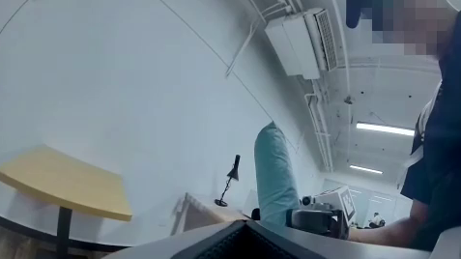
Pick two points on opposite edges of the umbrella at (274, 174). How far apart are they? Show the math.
Physical size ≈ 5.9 cm
Opposite edges: (256, 177), (293, 172)
Size in pixels = √((293 − 256)² + (177 − 172)²) = 37 px
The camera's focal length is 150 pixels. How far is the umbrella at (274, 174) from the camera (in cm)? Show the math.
Distance from the camera = focal length × physical size / size in pixels = 150 × 5.9 / 37 = 23.9 cm
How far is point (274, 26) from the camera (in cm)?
147.7
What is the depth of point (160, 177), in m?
1.17
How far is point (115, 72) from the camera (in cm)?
77.9
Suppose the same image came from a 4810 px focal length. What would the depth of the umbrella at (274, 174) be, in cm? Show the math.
Distance from the camera = focal length × physical size / size in pixels = 4810 × 5.9 / 37 = 767.0 cm
